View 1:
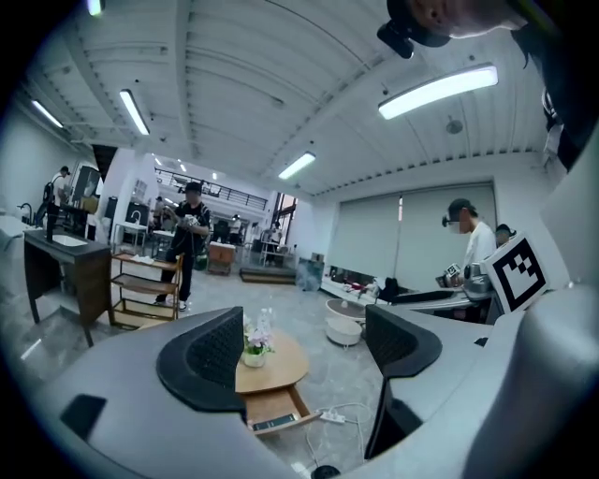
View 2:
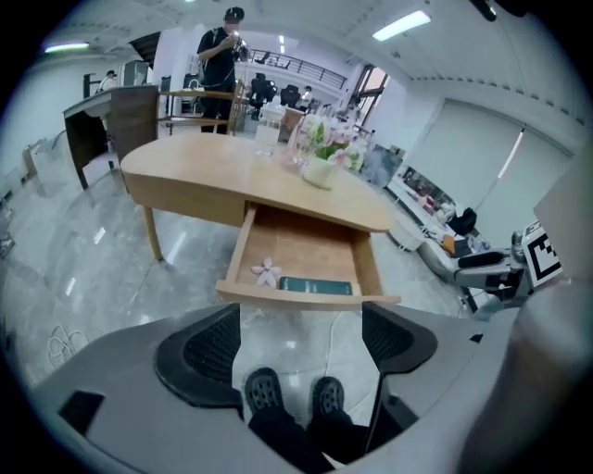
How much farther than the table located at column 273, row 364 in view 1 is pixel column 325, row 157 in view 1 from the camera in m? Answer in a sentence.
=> From the viewpoint, pixel column 325, row 157 in view 1 is farther than the table located at column 273, row 364 in view 1 by approximately 1.96m.
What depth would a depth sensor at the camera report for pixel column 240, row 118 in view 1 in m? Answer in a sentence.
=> Looking through the camera, pixel column 240, row 118 in view 1 is about 1.75m away.
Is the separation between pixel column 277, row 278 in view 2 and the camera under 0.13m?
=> no
